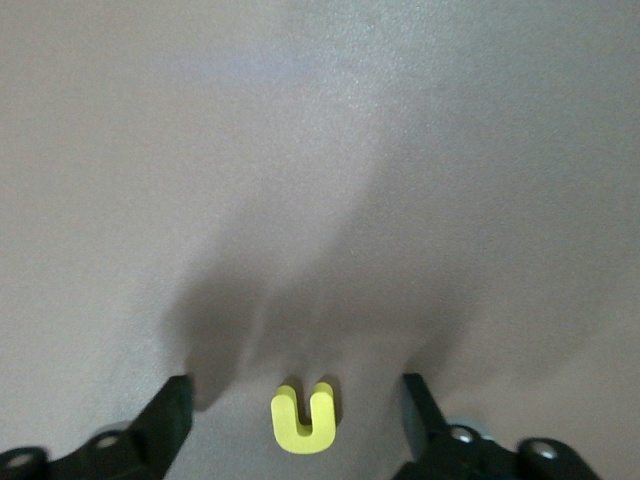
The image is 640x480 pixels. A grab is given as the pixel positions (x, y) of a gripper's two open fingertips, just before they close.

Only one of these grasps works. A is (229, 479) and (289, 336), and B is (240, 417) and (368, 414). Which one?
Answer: B

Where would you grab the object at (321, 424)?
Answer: [[245, 418], [363, 413]]

